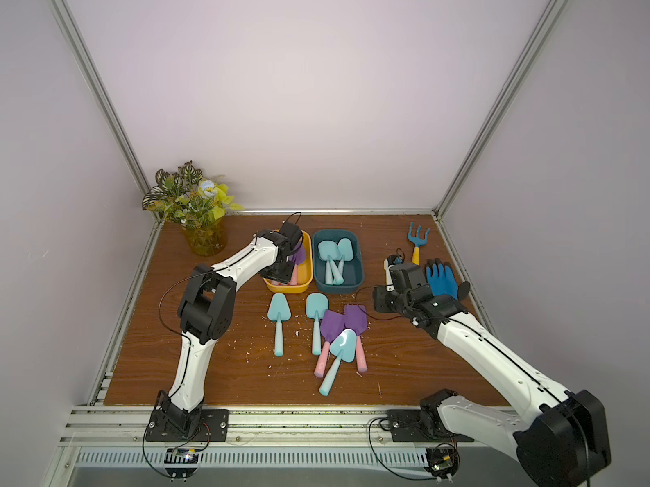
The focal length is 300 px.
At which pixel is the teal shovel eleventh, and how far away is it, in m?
(345, 245), 1.089 m
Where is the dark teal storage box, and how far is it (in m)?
(354, 273), 1.027 m
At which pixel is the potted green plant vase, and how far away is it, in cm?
(200, 206), 99.0 cm
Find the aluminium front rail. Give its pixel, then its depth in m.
(269, 427), 0.765 m
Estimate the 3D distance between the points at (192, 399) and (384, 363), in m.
0.53
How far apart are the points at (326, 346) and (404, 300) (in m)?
0.31
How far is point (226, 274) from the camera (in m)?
0.58
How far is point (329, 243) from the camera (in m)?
1.11
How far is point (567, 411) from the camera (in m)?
0.43
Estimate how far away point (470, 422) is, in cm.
55.9
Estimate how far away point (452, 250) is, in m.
1.17
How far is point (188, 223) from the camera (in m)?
0.98
